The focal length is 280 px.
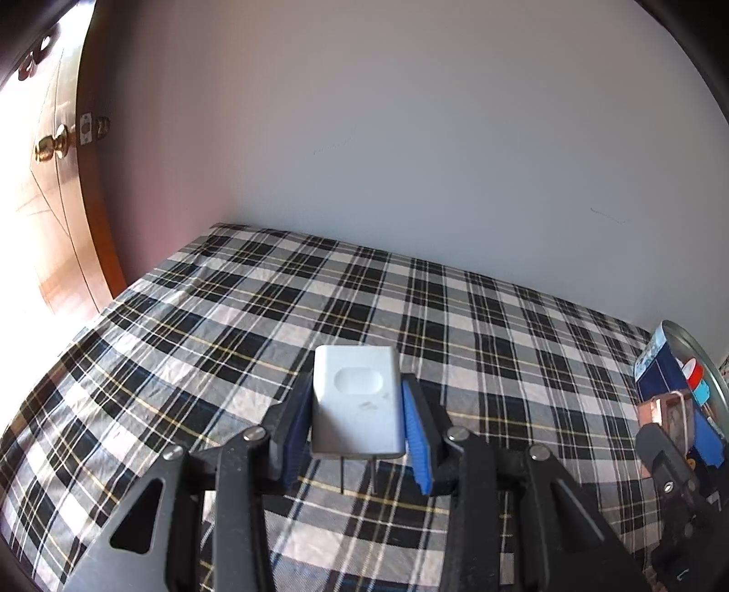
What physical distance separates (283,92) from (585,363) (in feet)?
1.553

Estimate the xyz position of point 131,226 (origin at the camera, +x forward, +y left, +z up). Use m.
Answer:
(0.440, 0.489, 0.185)

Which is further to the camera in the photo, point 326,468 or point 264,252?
point 264,252

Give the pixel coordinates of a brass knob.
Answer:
[50, 146]

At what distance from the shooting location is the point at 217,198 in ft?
1.205

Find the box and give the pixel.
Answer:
(669, 415)

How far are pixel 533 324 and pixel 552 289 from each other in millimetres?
105

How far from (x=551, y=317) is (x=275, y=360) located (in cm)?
30.7

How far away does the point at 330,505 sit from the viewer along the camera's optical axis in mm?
119

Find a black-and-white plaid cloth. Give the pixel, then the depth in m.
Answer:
(274, 310), 0.237 m

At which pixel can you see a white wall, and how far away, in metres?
(409, 137), 0.268 metres

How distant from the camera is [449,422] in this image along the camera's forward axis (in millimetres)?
84

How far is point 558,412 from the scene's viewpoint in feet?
0.565

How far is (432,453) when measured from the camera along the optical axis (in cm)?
7.0

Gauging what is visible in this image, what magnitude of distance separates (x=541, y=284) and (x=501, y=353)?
0.174m

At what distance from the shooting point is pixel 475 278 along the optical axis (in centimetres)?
32.7

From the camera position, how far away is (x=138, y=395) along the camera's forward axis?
14.6 cm

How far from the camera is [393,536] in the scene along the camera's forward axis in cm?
10.7

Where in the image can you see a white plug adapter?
(356, 403)

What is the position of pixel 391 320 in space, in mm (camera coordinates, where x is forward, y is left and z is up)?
(244, -31, -8)

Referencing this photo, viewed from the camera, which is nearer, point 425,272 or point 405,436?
point 405,436

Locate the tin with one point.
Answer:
(660, 369)
